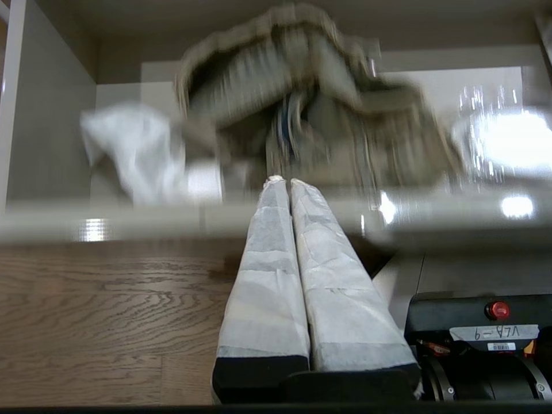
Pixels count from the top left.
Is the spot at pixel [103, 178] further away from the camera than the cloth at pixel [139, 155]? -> yes
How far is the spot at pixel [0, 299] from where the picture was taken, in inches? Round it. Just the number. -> 33
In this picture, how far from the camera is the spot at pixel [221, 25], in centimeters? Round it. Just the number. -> 45
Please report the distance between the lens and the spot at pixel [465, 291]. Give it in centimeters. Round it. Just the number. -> 59
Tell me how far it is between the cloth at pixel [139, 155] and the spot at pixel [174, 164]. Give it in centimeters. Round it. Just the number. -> 4
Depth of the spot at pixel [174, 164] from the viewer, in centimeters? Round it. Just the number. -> 41
